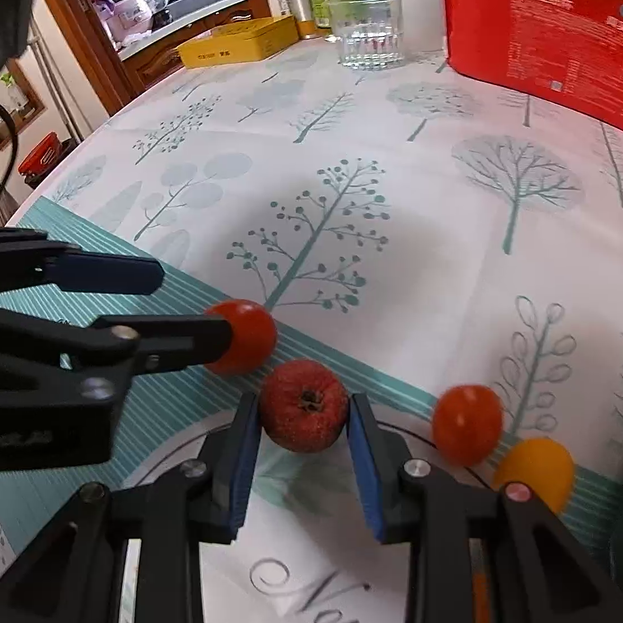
Not the length, the width: how wide is the brown round fruit at (303,402)? -> around 3.0 cm
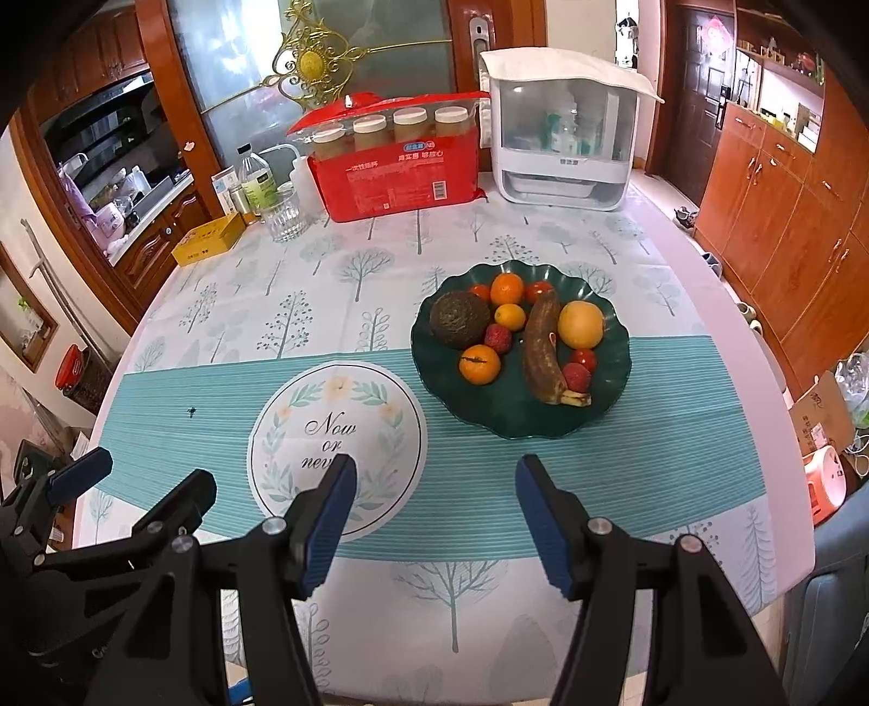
Not the length, the width: how wide is the dark avocado? -> around 5.8 cm
